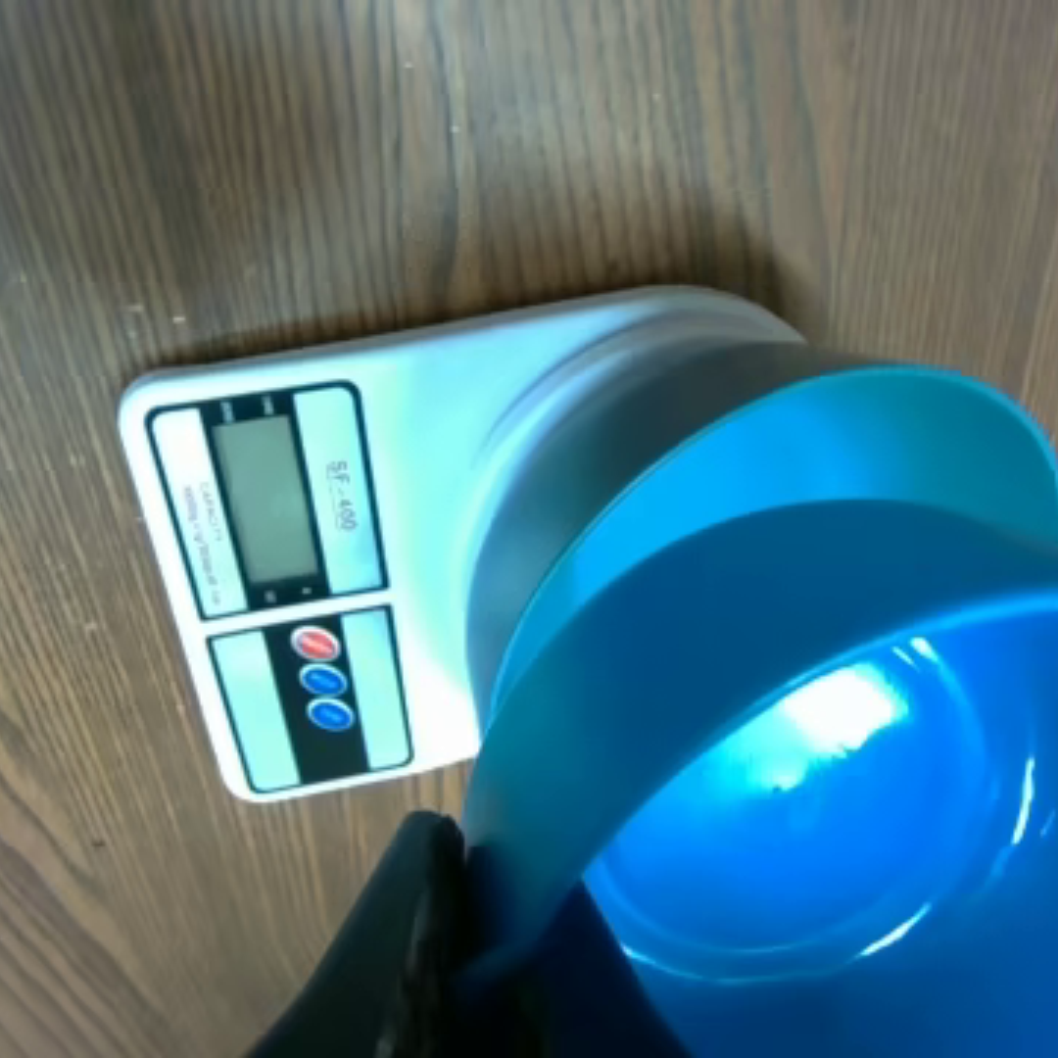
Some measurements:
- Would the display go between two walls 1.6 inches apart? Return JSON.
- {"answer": true}
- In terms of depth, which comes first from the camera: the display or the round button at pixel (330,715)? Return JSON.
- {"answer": "display"}
